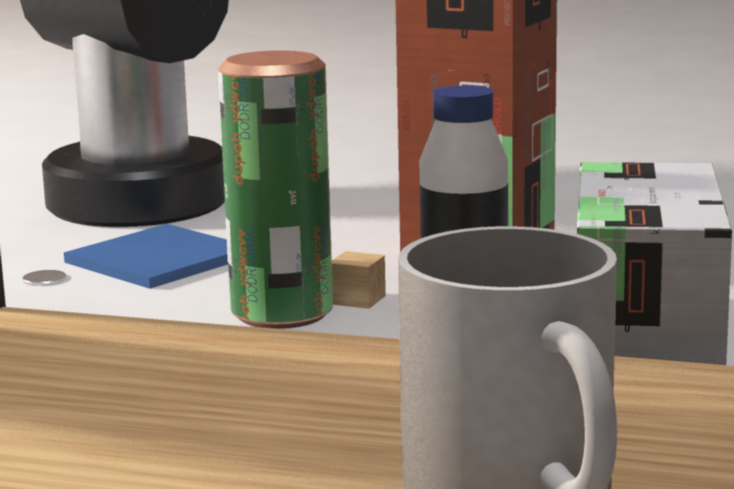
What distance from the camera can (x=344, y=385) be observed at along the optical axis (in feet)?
2.187

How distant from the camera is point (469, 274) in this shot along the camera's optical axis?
1.886 feet

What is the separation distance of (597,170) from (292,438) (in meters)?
0.254

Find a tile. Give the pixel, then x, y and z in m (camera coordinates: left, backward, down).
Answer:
(152, 255), at (0.123, -0.896, 0.006)

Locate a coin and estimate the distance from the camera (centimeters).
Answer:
(43, 277), 87.4 centimeters

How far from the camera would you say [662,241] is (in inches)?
27.10

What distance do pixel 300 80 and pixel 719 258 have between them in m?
0.216

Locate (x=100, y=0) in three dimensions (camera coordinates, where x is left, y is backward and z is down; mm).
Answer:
(160, -940, -147)

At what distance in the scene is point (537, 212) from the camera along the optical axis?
0.884 meters

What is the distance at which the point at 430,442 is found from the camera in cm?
53.2

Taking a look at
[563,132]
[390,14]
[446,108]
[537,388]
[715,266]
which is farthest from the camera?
[390,14]

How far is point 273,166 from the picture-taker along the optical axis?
76.1 centimetres

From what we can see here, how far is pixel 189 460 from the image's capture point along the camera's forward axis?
596mm

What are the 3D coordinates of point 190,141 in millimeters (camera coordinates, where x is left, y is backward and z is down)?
(118, -1049, -69)

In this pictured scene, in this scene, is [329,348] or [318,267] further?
[318,267]

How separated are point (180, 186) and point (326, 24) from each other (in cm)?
83.5

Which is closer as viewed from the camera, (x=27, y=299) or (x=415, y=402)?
(x=415, y=402)

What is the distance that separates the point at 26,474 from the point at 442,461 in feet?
0.539

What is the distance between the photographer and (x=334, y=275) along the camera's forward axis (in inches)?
32.22
